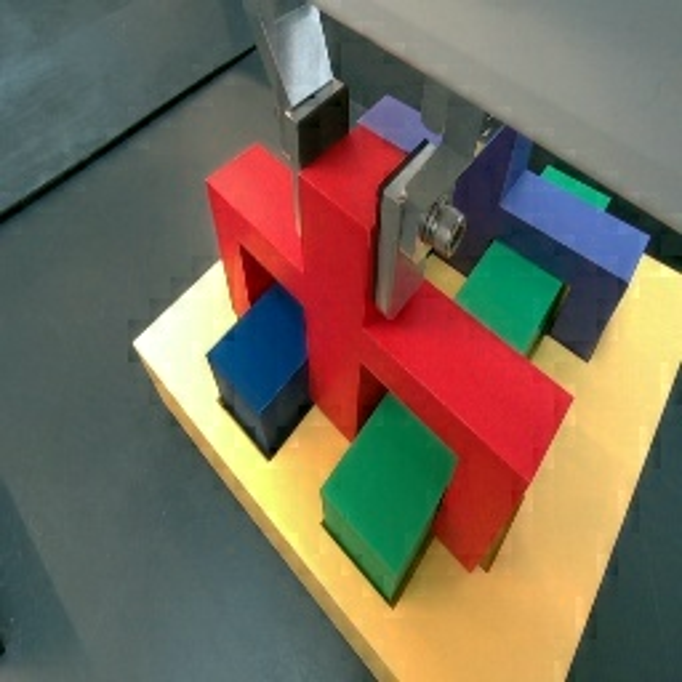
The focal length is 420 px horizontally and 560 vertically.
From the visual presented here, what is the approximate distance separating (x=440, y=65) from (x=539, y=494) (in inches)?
6.19

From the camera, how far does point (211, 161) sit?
395 mm

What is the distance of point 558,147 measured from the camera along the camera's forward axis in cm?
6.6

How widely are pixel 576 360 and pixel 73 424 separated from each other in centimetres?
30.4

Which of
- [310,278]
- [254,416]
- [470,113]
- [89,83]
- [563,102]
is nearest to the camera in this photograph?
[563,102]

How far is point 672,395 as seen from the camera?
0.26 meters

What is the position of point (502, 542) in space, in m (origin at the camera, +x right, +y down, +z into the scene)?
(0.071, 0.064, 0.174)

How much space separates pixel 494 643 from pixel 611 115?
14.9 centimetres

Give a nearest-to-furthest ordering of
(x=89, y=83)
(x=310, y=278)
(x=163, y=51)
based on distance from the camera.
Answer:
(x=310, y=278), (x=89, y=83), (x=163, y=51)

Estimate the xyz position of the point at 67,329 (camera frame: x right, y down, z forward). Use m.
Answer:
(-0.199, -0.006, 0.308)

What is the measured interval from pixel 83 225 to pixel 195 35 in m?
0.21

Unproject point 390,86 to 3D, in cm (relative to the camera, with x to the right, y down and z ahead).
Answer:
(5.6, -18.8, 40.8)

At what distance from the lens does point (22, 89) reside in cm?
37.4

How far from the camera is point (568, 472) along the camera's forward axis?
186 mm

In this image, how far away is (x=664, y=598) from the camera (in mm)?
210

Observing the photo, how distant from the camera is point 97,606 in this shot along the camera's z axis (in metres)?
0.22

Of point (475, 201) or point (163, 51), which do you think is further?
point (163, 51)

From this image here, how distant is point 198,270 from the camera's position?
1.084 ft

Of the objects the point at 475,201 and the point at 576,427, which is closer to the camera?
the point at 576,427

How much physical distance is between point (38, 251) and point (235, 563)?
274 mm

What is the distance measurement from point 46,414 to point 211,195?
0.19m

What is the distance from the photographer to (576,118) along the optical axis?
0.200ft
